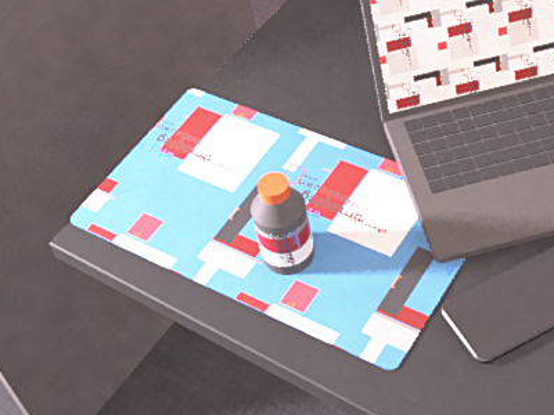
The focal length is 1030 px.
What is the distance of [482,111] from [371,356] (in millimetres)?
331

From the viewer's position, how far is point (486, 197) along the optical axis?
1.07 m

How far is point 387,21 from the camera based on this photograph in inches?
43.66

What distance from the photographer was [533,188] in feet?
3.51

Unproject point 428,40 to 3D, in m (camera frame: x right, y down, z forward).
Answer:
(0.167, -0.183, 1.125)

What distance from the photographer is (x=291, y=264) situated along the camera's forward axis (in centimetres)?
104.8

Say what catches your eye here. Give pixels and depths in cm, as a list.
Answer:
- phone (528,300): 99.0 cm
- bottle (281,226): 100.1 cm
- laptop (522,82): 116.2 cm

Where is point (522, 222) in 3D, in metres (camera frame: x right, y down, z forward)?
(0.251, 0.015, 1.044)

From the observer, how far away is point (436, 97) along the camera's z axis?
3.796 feet

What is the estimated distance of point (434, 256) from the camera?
1.04 m

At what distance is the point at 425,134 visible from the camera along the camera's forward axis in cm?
114.1

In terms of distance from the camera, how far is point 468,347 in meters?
0.97
